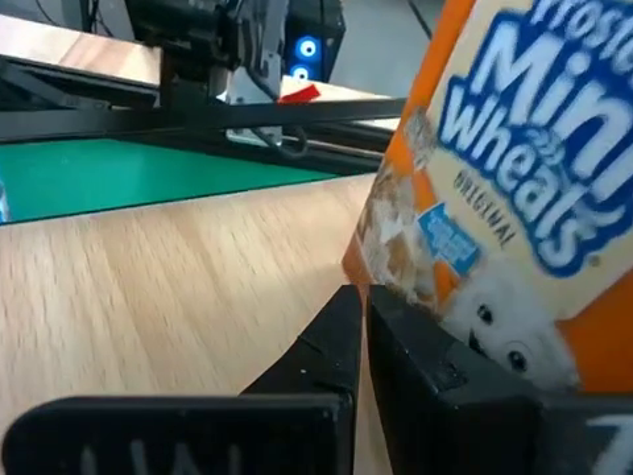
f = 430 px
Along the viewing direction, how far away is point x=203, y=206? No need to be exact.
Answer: 0.14 meters
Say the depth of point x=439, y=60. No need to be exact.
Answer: 0.10 meters
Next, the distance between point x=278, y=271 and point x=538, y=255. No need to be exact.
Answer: 0.08 meters
